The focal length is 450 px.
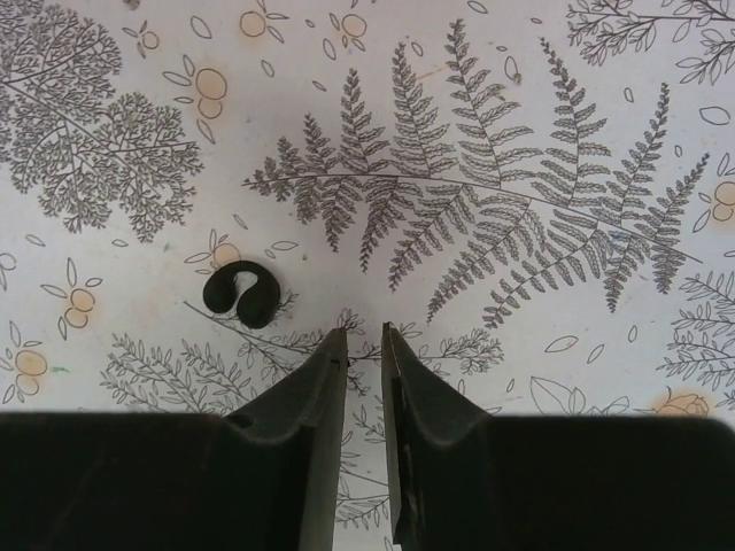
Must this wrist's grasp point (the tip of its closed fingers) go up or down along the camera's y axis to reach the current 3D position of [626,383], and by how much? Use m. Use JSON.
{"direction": "down", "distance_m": 0.020}

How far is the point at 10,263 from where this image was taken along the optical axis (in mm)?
171

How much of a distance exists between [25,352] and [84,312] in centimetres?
3.2

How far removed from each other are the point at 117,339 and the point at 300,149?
10.3cm

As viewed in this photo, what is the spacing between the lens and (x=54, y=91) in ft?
0.51

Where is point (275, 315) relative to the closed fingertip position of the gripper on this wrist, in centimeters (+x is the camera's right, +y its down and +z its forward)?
(-3.4, -0.6, 2.2)

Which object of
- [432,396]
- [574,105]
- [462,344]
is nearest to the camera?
[432,396]

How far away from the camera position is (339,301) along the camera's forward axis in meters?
0.17

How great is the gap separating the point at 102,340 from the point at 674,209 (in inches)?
8.58

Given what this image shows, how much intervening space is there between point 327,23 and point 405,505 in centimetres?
14.4

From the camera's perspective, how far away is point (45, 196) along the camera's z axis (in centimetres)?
16.5

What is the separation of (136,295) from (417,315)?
0.352 ft

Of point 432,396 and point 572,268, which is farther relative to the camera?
point 572,268

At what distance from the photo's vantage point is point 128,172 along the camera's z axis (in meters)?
0.16

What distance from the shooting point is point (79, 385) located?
18.1 cm

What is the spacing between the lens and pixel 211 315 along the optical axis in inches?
6.77

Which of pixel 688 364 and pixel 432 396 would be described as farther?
pixel 688 364

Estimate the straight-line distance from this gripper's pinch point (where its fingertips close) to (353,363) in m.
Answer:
0.03

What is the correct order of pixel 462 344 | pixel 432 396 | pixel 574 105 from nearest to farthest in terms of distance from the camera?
pixel 432 396
pixel 574 105
pixel 462 344

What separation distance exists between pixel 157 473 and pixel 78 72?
173mm

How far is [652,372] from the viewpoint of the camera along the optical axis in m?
0.17

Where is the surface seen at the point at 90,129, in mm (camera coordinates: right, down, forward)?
(-99, -54, 159)

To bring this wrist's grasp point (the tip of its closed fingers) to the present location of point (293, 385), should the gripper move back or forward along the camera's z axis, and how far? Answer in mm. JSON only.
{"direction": "back", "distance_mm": 54}

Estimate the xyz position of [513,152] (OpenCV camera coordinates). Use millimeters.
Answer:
(50, -44, 154)

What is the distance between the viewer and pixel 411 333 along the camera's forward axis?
170 mm

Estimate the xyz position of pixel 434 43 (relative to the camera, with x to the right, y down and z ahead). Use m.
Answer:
(0.022, -0.078, 0.148)

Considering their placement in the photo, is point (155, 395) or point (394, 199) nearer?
point (394, 199)
